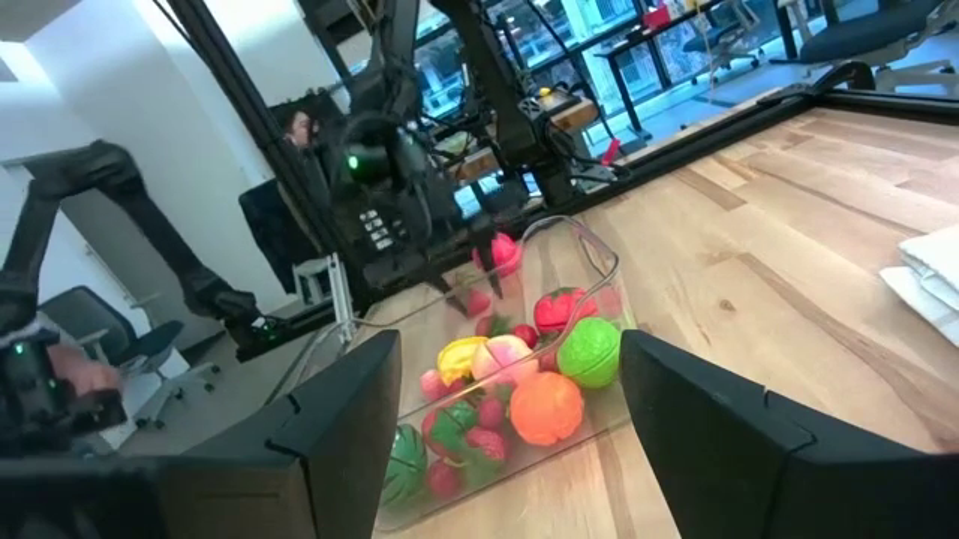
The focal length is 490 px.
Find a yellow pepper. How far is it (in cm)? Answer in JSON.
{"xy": [454, 360], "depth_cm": 36.6}
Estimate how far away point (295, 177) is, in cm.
73.7
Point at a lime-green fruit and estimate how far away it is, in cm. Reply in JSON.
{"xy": [588, 360], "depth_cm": 30.3}
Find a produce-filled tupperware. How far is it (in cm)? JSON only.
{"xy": [511, 394], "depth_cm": 30.6}
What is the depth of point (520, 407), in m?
0.309
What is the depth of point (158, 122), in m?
3.674
